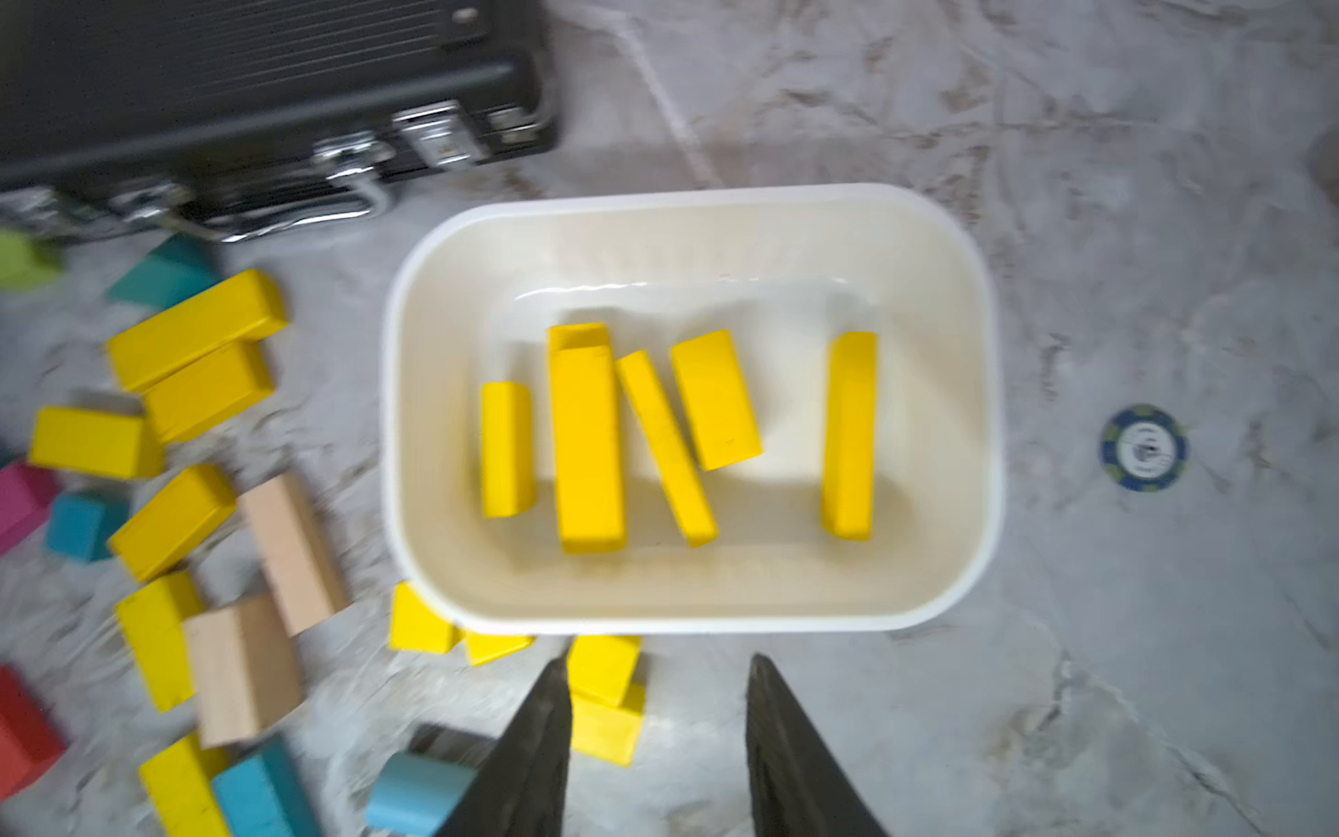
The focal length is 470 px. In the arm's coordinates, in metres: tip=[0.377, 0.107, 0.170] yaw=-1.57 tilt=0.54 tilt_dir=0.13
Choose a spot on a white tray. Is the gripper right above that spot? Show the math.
White tray: at (689, 612)
Spot straight below the gripper: (684, 543)
Gap right in the image ≈ 0.004 m
Gap up in the image ≈ -0.015 m
Image right, in the arm's axes = (cos(yaw), sin(yaw)) = (cos(-1.57), sin(-1.57)) = (0.001, -1.000)
Image up, in the arm's axes = (-sin(yaw), cos(yaw)) = (1.000, 0.001)
Move = gap right * image right + gap up * image up = 0.004 * (0.001, -1.000) + (-0.015) * (1.000, 0.001) = (-0.015, -0.004) m
Goal = tip + move = (0.377, 0.107) + (-0.015, -0.004) = (0.362, 0.103) m
Distance to move = sqrt((-0.015)^2 + (-0.004)^2) = 0.016 m
Lined up (within 0.02 m)? 0.016 < 0.02, so yes
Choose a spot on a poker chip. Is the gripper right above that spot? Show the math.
Poker chip: at (1144, 448)
Spot straight below the gripper: (684, 543)
Gap right in the image ≈ 0.231 m
Gap up in the image ≈ 0.048 m
Image right, in the arm's axes = (cos(yaw), sin(yaw)) = (cos(-1.57), sin(-1.57)) = (0.001, -1.000)
Image up, in the arm's axes = (-sin(yaw), cos(yaw)) = (1.000, 0.001)
Move = gap right * image right + gap up * image up = 0.231 * (0.001, -1.000) + 0.048 * (1.000, 0.001) = (0.048, -0.231) m
Goal = tip + move = (0.377, 0.107) + (0.048, -0.231) = (0.425, -0.124) m
Distance to move = sqrt(0.048^2 + (-0.231)^2) = 0.236 m
Lined up (within 0.02 m)? 0.236 >= 0.02, so no
